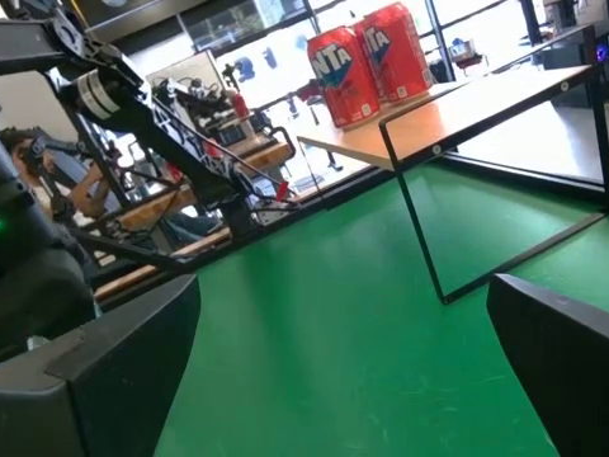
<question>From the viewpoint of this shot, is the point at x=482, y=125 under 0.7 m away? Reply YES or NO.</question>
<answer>YES</answer>
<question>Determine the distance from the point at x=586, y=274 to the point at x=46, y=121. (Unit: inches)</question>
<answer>144.3 in</answer>
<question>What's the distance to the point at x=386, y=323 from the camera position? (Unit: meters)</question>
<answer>0.402 m</answer>
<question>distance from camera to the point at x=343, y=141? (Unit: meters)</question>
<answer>0.506 m</answer>
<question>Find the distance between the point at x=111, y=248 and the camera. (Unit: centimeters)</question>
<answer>73.5 cm</answer>
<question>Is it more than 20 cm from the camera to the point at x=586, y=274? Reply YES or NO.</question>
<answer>YES</answer>
